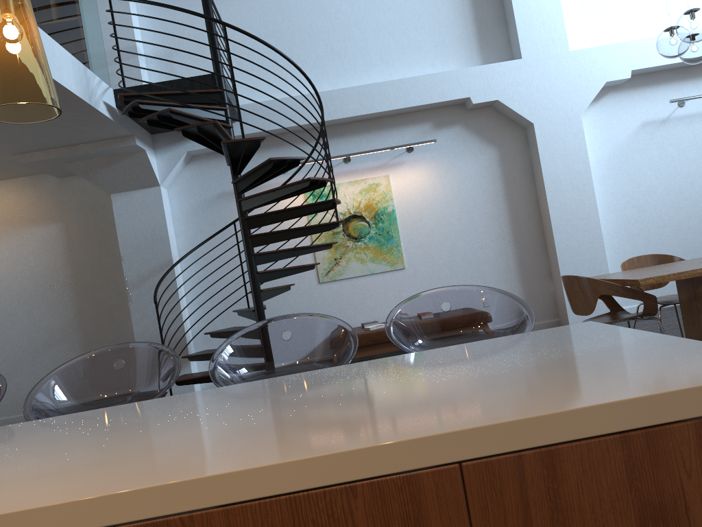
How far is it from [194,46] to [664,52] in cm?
541

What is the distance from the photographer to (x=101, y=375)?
2316mm

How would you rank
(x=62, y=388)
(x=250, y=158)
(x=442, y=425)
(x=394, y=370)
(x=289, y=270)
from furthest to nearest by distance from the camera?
1. (x=289, y=270)
2. (x=250, y=158)
3. (x=62, y=388)
4. (x=394, y=370)
5. (x=442, y=425)

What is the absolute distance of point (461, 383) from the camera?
1.31 meters

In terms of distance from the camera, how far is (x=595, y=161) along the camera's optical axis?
7.77 metres

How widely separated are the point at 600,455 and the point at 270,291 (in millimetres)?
5592

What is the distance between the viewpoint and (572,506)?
981 mm

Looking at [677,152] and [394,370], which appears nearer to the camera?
[394,370]

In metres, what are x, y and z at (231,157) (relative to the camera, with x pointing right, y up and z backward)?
(-1.13, 1.00, -5.76)

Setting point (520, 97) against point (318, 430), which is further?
point (520, 97)

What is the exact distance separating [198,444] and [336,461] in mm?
348

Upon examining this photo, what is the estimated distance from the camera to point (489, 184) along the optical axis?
7.73 metres

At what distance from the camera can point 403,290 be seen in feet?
25.2

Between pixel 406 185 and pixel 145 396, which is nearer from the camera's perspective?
pixel 145 396

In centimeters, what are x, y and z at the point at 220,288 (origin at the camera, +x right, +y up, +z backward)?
(-163, -31, -760)

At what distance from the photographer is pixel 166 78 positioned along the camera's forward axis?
763cm

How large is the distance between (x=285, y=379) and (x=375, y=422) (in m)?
0.72

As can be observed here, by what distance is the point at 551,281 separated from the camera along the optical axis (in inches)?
304

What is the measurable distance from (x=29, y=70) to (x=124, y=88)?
15.4 ft

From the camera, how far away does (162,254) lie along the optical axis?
7292 millimetres

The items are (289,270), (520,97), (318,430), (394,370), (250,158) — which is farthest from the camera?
(520,97)

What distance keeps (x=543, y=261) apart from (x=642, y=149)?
75.8 inches

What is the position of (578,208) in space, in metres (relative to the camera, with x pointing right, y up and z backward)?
(2.79, 0.68, -7.45)
